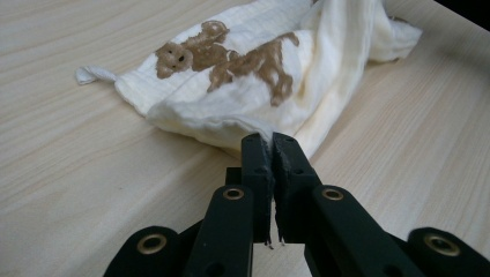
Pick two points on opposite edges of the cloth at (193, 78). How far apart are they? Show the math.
Real size ≈ 19.4 cm
Endpoints: (78, 78), (359, 78)
Apparent size = 359 - 78 = 281 px
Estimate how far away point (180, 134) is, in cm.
15.9
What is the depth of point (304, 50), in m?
0.170
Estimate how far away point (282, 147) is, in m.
0.095
